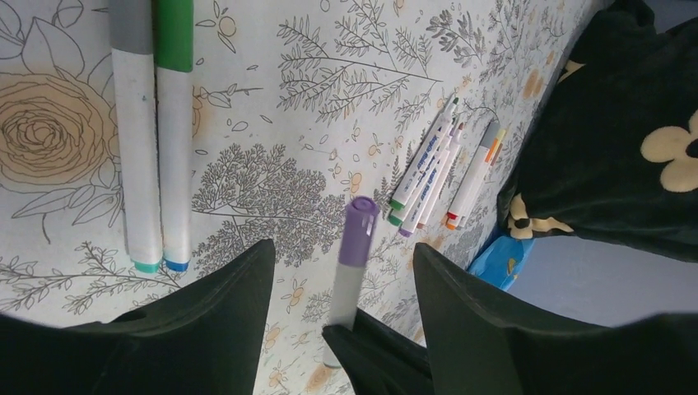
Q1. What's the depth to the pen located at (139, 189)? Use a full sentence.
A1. The distance from the camera to the pen located at (139, 189) is 13.9 centimetres.

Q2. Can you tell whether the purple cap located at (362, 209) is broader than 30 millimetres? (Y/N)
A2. N

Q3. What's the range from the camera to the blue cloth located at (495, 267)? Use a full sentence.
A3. Along the camera's viewing axis, the blue cloth located at (495, 267) is 63.1 centimetres out.

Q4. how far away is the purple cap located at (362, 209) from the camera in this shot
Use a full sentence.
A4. From the viewpoint of this photo, the purple cap located at (362, 209) is 13.7 centimetres away.

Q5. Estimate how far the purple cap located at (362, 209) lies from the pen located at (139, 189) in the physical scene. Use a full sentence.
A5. Measured point to point, the pen located at (139, 189) and the purple cap located at (362, 209) are 8.8 centimetres apart.

